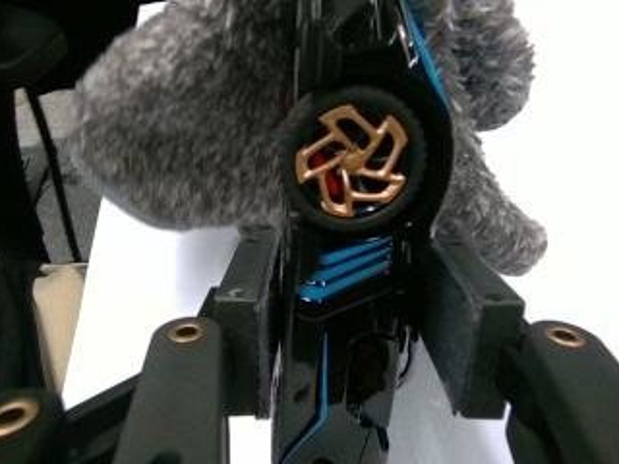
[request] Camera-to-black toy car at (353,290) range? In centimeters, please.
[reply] 8.2 centimetres
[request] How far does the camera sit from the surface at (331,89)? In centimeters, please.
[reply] 7.3 centimetres
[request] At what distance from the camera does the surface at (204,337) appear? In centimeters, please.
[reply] 6.5 centimetres
